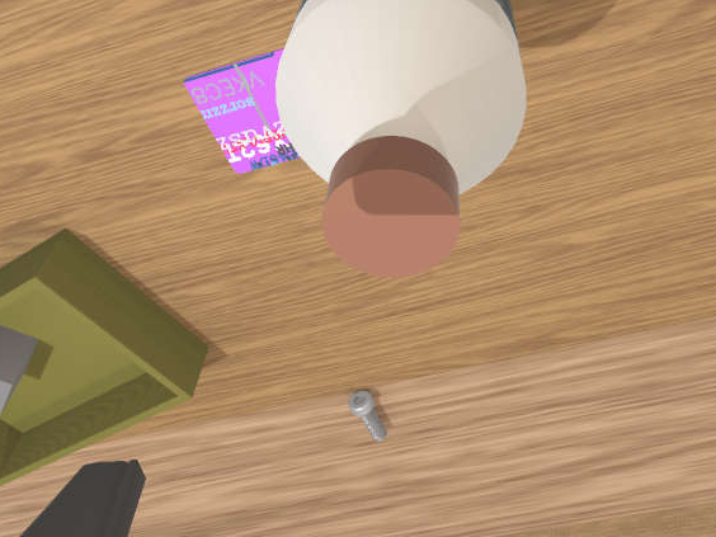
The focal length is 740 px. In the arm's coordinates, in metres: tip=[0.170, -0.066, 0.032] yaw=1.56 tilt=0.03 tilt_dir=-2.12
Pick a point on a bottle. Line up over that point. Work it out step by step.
Bottle: pixel (401, 88)
Spot straight below the gripper: (479, 91)
Gap right in the picture ≈ -0.018 m
Gap up in the picture ≈ 0.006 m
Picture right, in the arm's axes = (cos(yaw), sin(yaw)) = (cos(1.56), sin(1.56)) = (0.011, 1.000)
Picture up, in the arm's axes = (-sin(yaw), cos(yaw)) = (-1.000, 0.011)
Move = gap right × picture right + gap up × picture up = -0.018 × (0.011, 1.000) + 0.006 × (-1.000, 0.011) = (-0.006, -0.018) m
Target = tip + move = (0.170, -0.066) + (-0.006, -0.018) = (0.164, -0.084) m
Length of the move = √((-0.006)² + (-0.018)²) = 0.019 m
Lined up already (within 0.02 m)? 0.019 < 0.02, so yes
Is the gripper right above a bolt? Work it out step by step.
Bolt: pixel (366, 409)
Spot straight below the gripper: (479, 91)
Gap right in the picture ≈ -0.057 m
Gap up in the picture ≈ -0.285 m
Picture right, in the arm's axes = (cos(yaw), sin(yaw)) = (cos(1.56), sin(1.56)) = (0.011, 1.000)
Picture up, in the arm's axes = (-sin(yaw), cos(yaw)) = (-1.000, 0.011)
Move = gap right × picture right + gap up × picture up = -0.057 × (0.011, 1.000) + (-0.285) × (-1.000, 0.011) = (0.284, -0.060) m
Target = tip + move = (0.170, -0.066) + (0.284, -0.060) = (0.454, -0.126) m
Length of the move = √(0.284² + (-0.060)²) = 0.290 m
Lined up (within 0.02 m)? 0.290 ≥ 0.02, so no
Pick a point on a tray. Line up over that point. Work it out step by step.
Tray: pixel (61, 367)
Spot straight below the gripper: (479, 91)
Gap right in the picture ≈ -0.241 m
Gap up in the picture ≈ -0.258 m
Picture right, in the arm's axes = (cos(yaw), sin(yaw)) = (cos(1.56), sin(1.56)) = (0.011, 1.000)
Picture up, in the arm's axes = (-sin(yaw), cos(yaw)) = (-1.000, 0.011)
Move = gap right × picture right + gap up × picture up = -0.241 × (0.011, 1.000) + (-0.258) × (-1.000, 0.011) = (0.255, -0.244) m
Target = tip + move = (0.170, -0.066) + (0.255, -0.244) = (0.425, -0.310) m
Length of the move = √(0.255² + (-0.244)²) = 0.353 m
Lined up already (within 0.02 m)? 0.353 ≥ 0.02, so no
